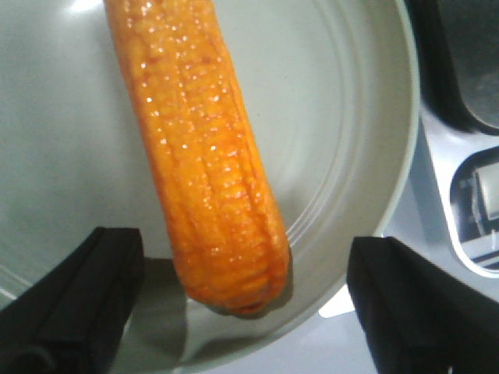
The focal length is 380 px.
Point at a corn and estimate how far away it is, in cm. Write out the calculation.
Location: (222, 216)
Edge pixels: (150, 164), (253, 136)
Size in the image = sqrt((253 - 150)^2 + (164 - 136)^2) = 107 px
Real size ≈ 3.3 cm
Depth = focal length * real size / size in the image = 380 * 3.3 / 107 = 11.7 cm
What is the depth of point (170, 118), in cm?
11.6
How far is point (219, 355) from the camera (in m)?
0.134
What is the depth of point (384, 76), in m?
0.148
